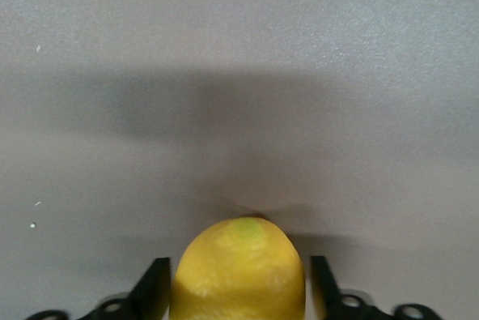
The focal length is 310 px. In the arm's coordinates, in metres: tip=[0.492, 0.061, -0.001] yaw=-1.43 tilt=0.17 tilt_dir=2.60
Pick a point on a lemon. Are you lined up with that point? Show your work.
Lemon: at (238, 291)
Where the gripper would land: (240, 268)
Offset right in the picture ≈ 0.006 m
Offset up in the picture ≈ 0.015 m, ignoring height (the point only appears below the landing spot because of the viewpoint)
Picture right, in the arm's axes = (cos(yaw), sin(yaw)) = (cos(-1.43), sin(-1.43)) = (0.140, -0.990)
Picture up, in the arm's axes = (-sin(yaw), cos(yaw)) = (0.990, 0.140)
Move = offset right · picture right + offset up · picture up = 0.006 · (0.140, -0.990) + 0.015 · (0.990, 0.140) = (0.016, -0.004) m
Target = tip + move = (0.492, 0.061) + (0.016, -0.004) = (0.508, 0.057) m
Distance to move = √(0.016² + (-0.004)²) = 0.016 m
Lined up (within 0.02 m)? 0.016 < 0.02, so yes
